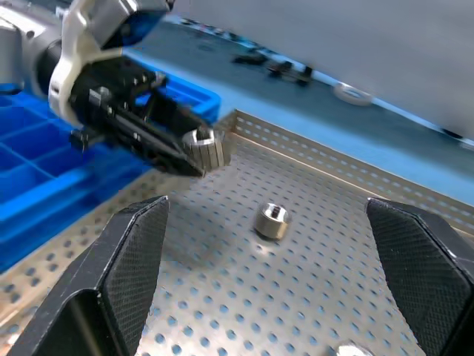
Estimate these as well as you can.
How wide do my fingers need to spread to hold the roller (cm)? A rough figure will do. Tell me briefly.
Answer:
The roller measures 4 centimetres across.
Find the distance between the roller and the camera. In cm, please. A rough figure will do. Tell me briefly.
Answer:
From the viewpoint of this photo, the roller is 30 centimetres away.
